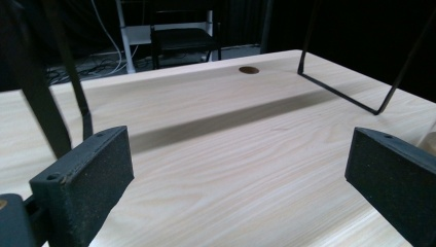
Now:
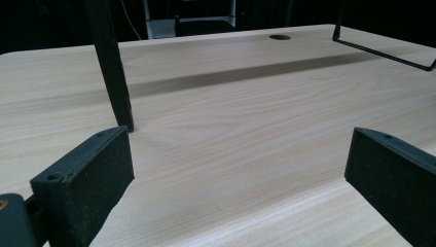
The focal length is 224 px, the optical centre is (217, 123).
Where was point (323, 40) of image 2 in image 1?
[289, 74]
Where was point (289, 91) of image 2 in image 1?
[251, 147]
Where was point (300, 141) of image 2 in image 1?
[255, 214]
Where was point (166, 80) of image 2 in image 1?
[134, 137]
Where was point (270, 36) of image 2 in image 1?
[240, 69]
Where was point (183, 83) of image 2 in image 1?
[151, 141]
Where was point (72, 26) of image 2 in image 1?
[40, 31]
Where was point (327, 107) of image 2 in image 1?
[283, 168]
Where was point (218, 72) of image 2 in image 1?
[186, 123]
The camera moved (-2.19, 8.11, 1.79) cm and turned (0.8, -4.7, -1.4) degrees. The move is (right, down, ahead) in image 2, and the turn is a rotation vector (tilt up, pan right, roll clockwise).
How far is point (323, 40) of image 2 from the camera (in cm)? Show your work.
Match in image 1: (289, 74)
Lens distortion: small
Corrected for the turn = (289, 74) rotated by (-0.8, 4.7, 1.4) degrees = (311, 78)
Parallax in y = 78 − 40 = 38 px
Pixels from centre = 78 − 123 = -45 px
Depth = (focal length × move down − pixels from centre × move ahead) / parallax = (224 × 8.11 − (-45) × 1.79) / 38 = (1816.64 − (-80.55)) / 38 = 1897.19 / 38 = 49.9 cm
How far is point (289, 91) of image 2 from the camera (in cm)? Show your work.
Match in image 1: (251, 147)
Lens distortion: small
Corrected for the turn = (251, 147) rotated by (-0.8, 4.7, 1.4) degrees = (269, 152)
Parallax in y = 152 − 91 = 61 px
Pixels from centre = 152 − 123 = 29 px
Depth = (focal length × move down − pixels from centre × move ahead) / parallax = (224 × 8.11 − 29 × 1.79) / 61 = (1816.64 − 51.91) / 61 = 1764.73 / 61 = 28.9 cm
